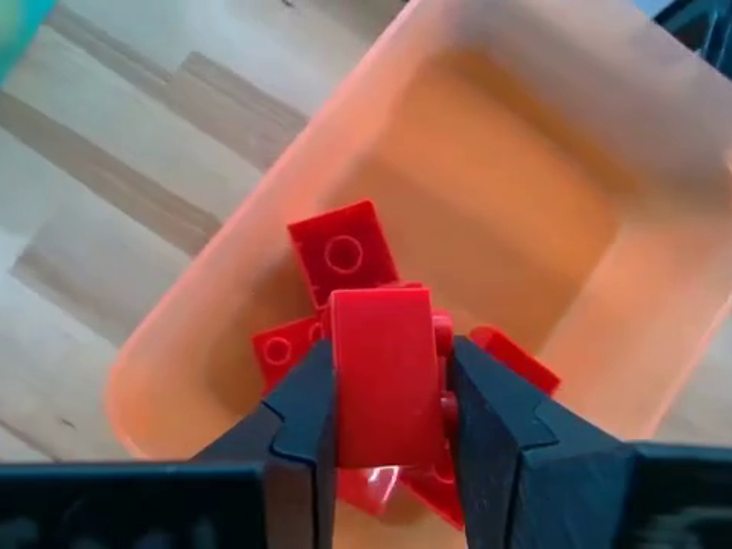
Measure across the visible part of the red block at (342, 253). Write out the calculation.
Real size ≈ 3.1 cm
Edge pixels: (302, 267), (384, 240)
Size in pixels = √((384 − 302)² + (267 − 240)²) = 86 px
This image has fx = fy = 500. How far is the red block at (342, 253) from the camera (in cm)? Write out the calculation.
Depth = focal length × real size ÷ size in pixels = 500 × 3.1 ÷ 86 = 18.0 cm
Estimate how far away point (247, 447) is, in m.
0.062
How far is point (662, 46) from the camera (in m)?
0.152
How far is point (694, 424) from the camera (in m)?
0.208
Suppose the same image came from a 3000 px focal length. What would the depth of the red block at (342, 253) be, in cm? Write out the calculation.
Depth = focal length × real size ÷ size in pixels = 3000 × 3.1 ÷ 86 = 108.1 cm
